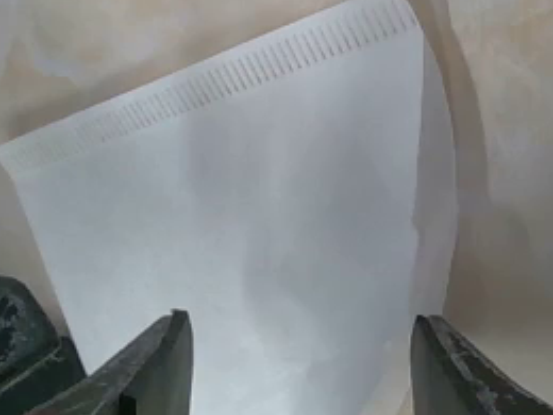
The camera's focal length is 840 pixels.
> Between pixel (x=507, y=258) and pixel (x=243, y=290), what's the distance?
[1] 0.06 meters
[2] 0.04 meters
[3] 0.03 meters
1
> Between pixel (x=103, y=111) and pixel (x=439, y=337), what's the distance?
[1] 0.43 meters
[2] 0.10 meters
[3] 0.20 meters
2
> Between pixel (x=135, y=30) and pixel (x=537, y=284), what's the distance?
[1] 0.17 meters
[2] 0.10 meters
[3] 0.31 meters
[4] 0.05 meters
2
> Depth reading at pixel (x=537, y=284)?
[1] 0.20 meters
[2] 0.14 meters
2
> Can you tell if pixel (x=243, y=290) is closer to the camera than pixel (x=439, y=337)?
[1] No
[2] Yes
1
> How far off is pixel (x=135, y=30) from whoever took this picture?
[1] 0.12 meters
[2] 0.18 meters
2
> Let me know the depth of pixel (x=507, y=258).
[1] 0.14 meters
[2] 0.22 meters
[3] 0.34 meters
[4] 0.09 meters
1
